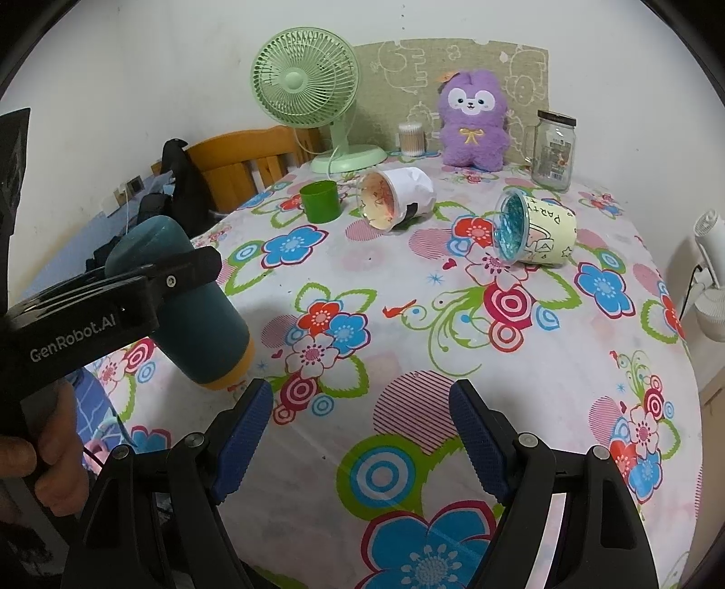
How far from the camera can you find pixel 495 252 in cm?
26.7

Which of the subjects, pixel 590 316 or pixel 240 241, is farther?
pixel 240 241

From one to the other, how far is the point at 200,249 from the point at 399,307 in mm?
162

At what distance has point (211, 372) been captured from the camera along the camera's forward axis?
0.147m

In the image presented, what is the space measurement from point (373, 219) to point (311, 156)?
0.456 meters

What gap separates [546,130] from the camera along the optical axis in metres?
0.312

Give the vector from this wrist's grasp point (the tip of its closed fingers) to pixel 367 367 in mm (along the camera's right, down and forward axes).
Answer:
(4, 4, 68)

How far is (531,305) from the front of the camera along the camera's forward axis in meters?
0.210

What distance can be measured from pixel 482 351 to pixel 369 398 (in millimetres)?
89

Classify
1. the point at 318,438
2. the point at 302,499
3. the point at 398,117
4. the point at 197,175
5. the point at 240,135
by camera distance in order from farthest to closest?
the point at 197,175
the point at 240,135
the point at 398,117
the point at 318,438
the point at 302,499

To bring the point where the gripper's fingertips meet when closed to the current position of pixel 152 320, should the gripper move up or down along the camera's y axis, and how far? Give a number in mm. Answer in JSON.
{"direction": "up", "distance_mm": 33}

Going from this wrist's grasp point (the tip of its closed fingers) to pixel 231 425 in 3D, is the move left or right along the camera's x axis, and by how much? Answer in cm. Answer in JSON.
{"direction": "left", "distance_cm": 4.4}

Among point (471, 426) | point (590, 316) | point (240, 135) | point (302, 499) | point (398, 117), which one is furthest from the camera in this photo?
point (240, 135)

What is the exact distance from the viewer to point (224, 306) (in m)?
0.151

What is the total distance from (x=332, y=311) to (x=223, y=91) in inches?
35.06

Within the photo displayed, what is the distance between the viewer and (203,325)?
13.4 cm

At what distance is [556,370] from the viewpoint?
0.540 ft

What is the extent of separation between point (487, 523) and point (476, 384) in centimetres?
9.4

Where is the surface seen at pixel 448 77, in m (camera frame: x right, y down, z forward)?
(0.174, -0.462, 0.388)

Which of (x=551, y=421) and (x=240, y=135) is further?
(x=240, y=135)

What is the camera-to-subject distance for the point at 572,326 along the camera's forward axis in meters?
0.186

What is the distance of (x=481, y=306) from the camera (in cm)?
21.9

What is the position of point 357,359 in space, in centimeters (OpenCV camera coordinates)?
(-0.2, 3.6, 20.3)

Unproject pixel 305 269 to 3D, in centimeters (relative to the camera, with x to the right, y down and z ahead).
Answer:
(-6.0, -4.4, 29.4)

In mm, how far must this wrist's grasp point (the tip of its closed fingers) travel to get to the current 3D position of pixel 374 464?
58

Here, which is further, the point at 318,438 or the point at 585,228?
the point at 585,228
